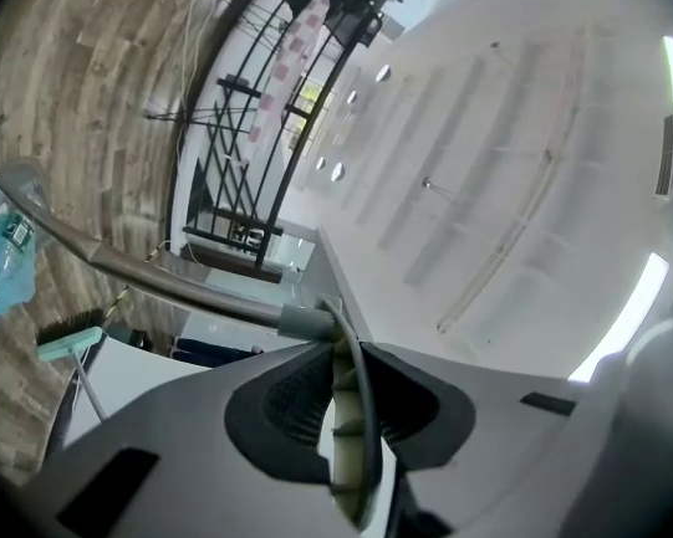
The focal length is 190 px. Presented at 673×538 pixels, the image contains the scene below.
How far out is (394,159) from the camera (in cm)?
332.9

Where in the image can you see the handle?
[167,278]

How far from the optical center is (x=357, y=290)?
2.513 metres

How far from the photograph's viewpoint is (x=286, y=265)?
5.204m

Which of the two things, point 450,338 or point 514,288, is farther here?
point 450,338

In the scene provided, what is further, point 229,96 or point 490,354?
point 490,354

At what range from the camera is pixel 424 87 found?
2784 mm

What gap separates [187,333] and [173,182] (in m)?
2.759

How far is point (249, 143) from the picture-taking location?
82.8 centimetres

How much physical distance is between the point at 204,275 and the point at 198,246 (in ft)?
7.369

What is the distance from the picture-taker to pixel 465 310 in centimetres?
194.3

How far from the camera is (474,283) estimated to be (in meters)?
1.882

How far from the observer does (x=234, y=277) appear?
4.417 meters

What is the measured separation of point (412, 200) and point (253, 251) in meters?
2.569

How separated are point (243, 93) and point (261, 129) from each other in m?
0.886

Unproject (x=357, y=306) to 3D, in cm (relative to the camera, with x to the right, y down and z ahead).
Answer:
(25.0, 44.8, 223.1)

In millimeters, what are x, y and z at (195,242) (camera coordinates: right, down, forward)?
(-1614, -273, 1875)

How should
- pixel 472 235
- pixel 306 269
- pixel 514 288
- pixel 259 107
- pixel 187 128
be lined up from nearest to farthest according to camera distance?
pixel 259 107 < pixel 187 128 < pixel 514 288 < pixel 472 235 < pixel 306 269
